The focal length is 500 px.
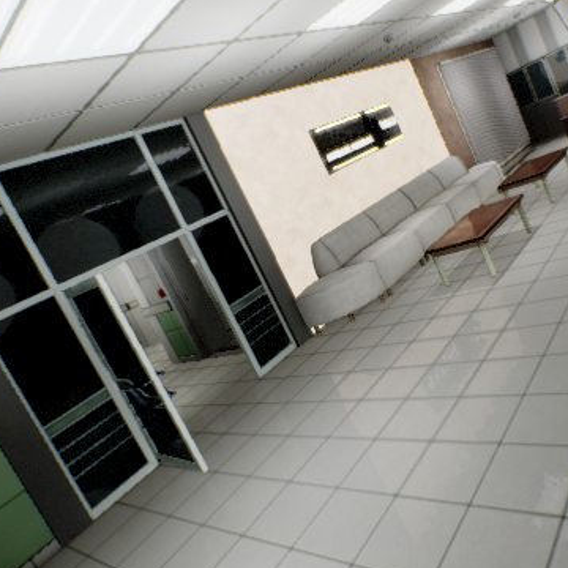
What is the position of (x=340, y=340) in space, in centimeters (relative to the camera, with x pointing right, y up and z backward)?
(73, -67, -627)

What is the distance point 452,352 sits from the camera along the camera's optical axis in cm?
448

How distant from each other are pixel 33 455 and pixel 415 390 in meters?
3.33

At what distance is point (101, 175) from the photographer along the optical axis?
18.3ft

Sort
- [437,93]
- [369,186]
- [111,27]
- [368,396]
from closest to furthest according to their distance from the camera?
[111,27], [368,396], [369,186], [437,93]

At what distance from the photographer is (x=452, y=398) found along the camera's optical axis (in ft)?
12.4

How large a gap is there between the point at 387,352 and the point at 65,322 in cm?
317

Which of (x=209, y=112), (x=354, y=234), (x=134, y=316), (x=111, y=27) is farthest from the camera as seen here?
(x=134, y=316)

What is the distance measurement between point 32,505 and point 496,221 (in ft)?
18.0

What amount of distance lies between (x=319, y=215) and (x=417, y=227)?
1.52 m

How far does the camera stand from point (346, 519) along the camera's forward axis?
316cm

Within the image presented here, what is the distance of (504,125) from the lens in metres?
12.4

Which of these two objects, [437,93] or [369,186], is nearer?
[369,186]

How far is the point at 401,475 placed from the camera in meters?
3.27

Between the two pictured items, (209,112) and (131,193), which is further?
(209,112)

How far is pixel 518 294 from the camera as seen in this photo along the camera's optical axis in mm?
4932

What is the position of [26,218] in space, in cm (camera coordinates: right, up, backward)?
(-242, 65, -503)

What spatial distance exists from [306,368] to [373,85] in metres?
5.83

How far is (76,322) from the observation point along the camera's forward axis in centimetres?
514

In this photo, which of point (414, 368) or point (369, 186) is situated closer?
point (414, 368)

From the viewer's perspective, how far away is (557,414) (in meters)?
3.03

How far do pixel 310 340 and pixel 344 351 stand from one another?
1079 millimetres

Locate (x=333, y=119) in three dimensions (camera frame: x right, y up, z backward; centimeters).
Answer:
(86, 276, -816)
